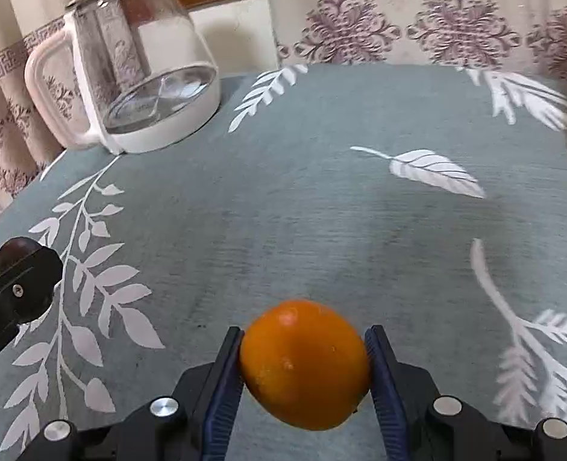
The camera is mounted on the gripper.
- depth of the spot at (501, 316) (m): 0.164
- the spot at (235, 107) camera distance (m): 0.392
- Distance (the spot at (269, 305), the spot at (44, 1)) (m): 0.622
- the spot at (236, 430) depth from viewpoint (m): 0.157
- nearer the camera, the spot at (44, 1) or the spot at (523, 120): spot at (523, 120)
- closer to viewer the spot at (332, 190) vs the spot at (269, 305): spot at (269, 305)
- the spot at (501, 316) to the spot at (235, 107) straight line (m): 0.333
